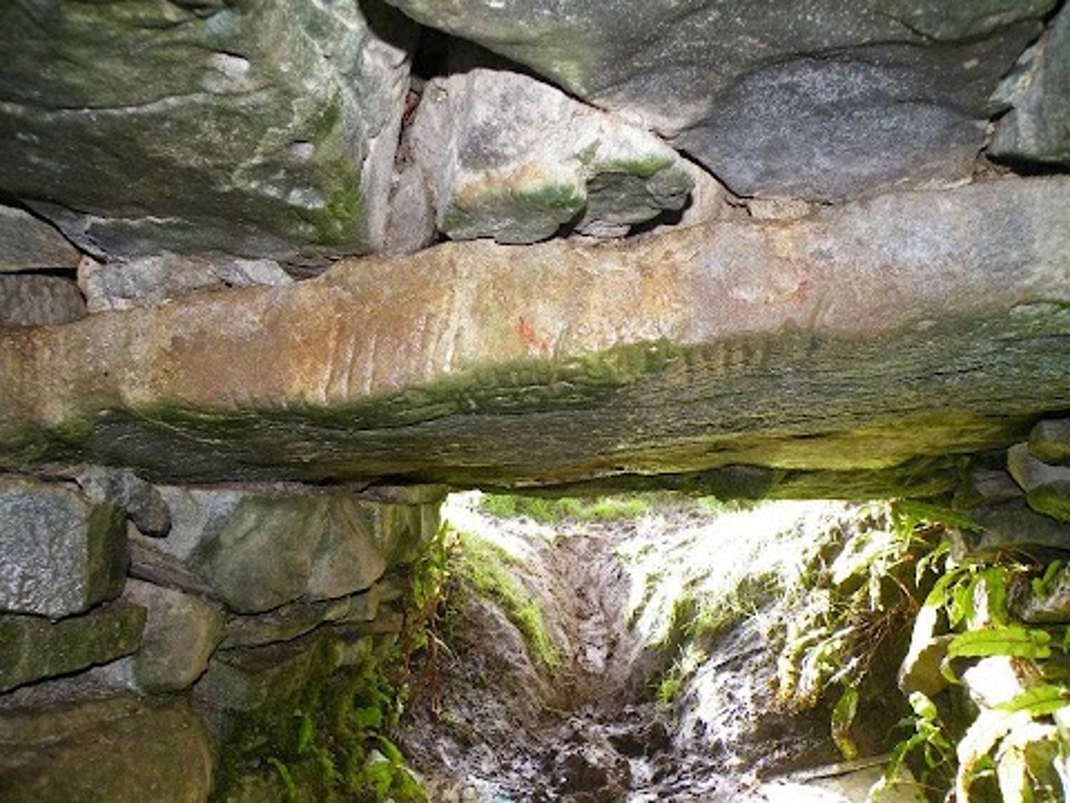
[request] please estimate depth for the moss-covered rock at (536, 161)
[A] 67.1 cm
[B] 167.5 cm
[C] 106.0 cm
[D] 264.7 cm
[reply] [C]
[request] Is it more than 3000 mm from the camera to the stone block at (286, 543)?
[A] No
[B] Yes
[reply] [A]
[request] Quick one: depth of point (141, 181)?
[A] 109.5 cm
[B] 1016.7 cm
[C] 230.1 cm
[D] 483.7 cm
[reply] [A]
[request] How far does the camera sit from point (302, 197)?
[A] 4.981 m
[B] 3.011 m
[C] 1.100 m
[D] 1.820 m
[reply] [C]
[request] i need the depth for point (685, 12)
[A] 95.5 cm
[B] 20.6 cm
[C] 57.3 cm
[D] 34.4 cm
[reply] [A]
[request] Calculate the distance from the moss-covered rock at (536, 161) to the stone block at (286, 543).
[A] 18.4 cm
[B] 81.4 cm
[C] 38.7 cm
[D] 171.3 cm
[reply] [B]
